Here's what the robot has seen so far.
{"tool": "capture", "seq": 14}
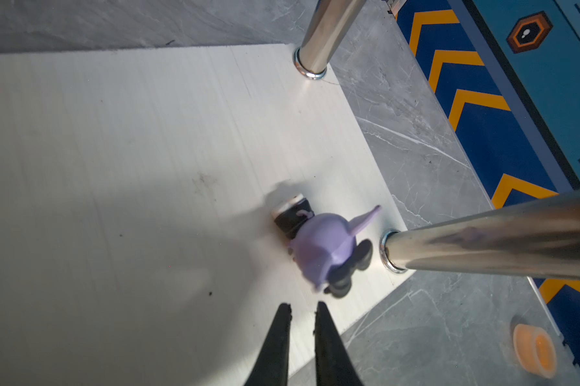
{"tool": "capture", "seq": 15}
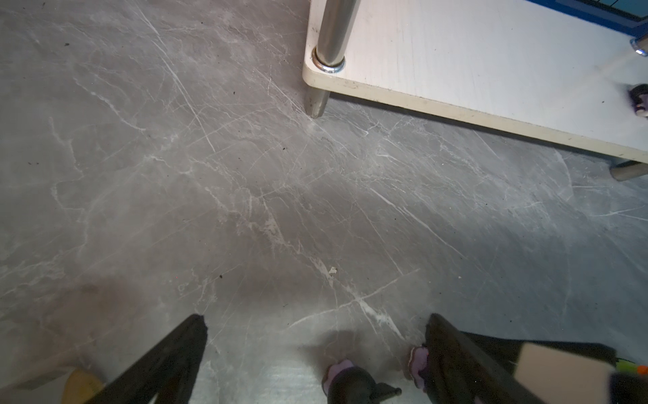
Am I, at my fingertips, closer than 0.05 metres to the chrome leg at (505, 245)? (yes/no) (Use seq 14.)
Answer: no
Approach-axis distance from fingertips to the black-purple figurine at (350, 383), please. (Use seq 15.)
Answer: 0.021 metres
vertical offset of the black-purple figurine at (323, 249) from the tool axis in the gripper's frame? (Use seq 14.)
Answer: 0.017 metres up
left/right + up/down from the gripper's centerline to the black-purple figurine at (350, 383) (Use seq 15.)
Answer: 0.023 metres to the right; 0.086 metres down
